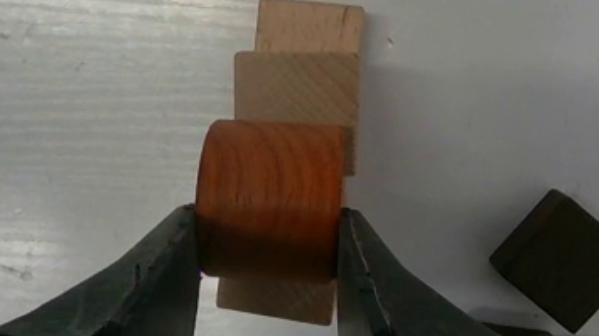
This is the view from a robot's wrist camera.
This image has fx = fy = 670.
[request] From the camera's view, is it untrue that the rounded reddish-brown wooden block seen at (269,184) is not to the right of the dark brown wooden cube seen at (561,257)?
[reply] no
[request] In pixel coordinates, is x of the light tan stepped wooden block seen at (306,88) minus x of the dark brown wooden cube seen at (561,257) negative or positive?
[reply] negative
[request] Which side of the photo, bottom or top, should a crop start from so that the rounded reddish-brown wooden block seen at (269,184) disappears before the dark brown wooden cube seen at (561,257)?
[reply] top
